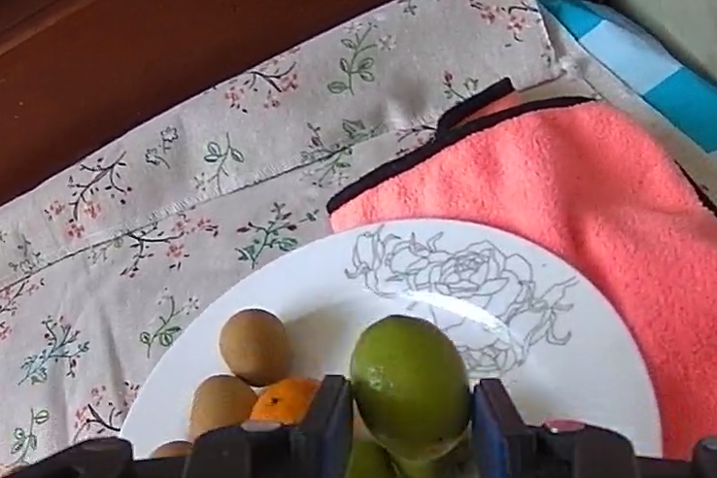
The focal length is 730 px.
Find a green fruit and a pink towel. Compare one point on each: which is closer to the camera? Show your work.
Green fruit: pixel (404, 375), depth ≈ 13.7 cm
Pink towel: pixel (571, 178), depth ≈ 27.8 cm
Depths: 13.7 < 27.8
Answer: green fruit
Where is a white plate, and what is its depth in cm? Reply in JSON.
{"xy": [523, 318], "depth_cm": 24.7}
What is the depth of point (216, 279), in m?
0.340
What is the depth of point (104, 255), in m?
0.388
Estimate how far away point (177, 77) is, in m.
0.404
